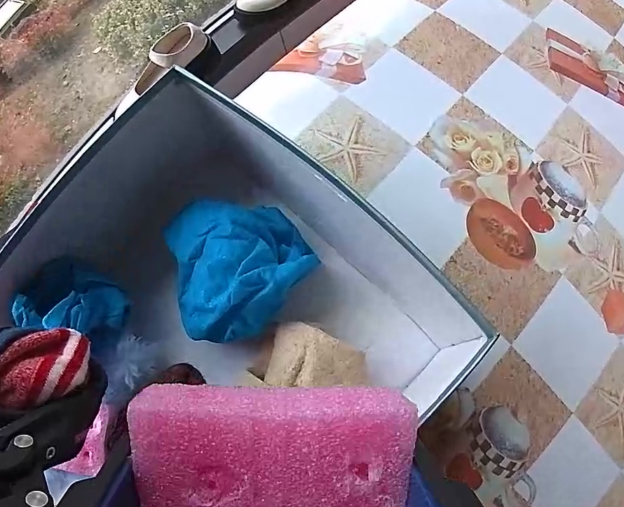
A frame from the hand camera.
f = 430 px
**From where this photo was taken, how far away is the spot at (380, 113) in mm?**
It's about 300 millimetres away.

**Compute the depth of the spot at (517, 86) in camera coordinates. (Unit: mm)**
The spot at (517, 86) sits about 298 millimetres away.

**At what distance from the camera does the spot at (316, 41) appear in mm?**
Maybe 327 millimetres.

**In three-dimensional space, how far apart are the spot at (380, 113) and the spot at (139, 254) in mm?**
197 millimetres

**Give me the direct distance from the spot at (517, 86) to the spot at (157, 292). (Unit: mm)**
Best guess: 311 millimetres.

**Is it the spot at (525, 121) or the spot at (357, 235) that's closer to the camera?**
The spot at (357, 235) is nearer.

